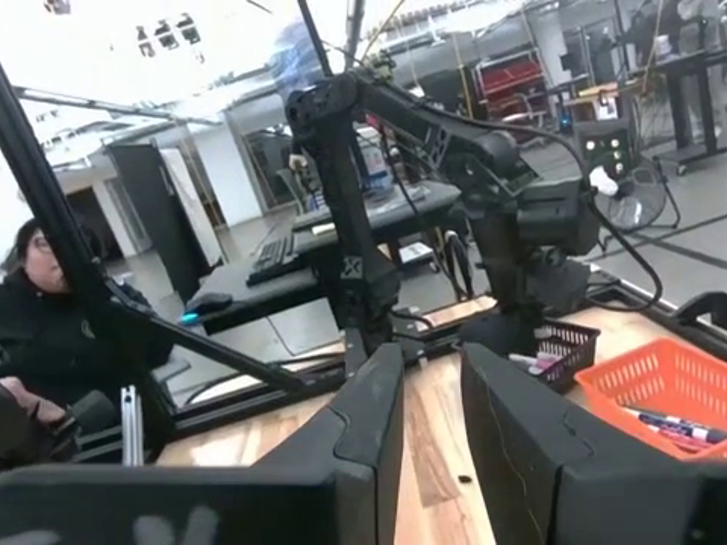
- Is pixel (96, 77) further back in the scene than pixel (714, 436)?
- Yes.
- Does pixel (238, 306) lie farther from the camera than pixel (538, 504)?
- Yes.
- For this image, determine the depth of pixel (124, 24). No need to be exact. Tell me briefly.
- It's 3.9 metres away.
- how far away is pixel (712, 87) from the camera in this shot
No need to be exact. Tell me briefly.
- It's roughly 4.1 metres from the lens.
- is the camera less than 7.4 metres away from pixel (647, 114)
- Yes.
